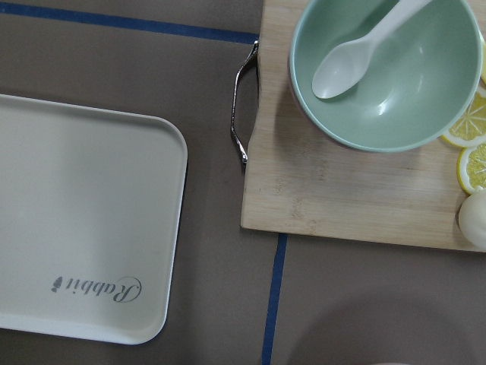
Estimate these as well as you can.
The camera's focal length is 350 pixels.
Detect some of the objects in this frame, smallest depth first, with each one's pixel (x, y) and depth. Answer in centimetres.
1. white plastic spoon: [345, 65]; 29.0 cm
2. light green bowl: [422, 78]; 29.1 cm
3. wooden tray: [298, 180]; 33.1 cm
4. white rectangular tray: [90, 199]; 33.7 cm

